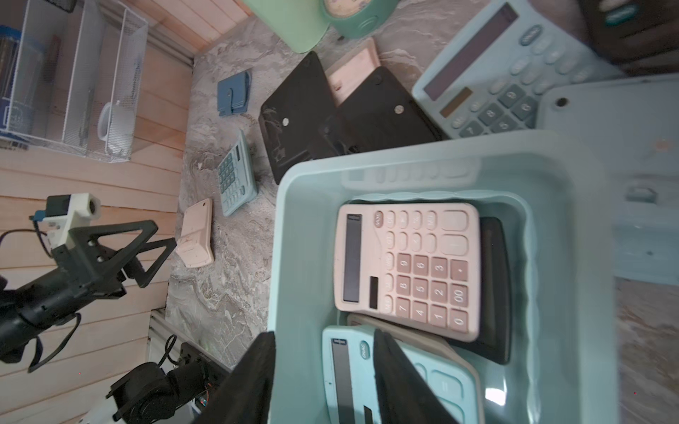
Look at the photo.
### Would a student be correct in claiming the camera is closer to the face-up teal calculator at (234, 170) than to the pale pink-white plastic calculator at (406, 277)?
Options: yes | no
no

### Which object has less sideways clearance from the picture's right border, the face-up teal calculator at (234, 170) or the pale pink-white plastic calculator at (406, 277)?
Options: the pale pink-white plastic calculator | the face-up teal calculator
the pale pink-white plastic calculator

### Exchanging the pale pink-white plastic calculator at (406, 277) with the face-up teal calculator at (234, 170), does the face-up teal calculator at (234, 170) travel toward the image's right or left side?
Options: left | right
right

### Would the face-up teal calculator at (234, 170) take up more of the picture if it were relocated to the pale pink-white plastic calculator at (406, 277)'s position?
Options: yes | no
yes

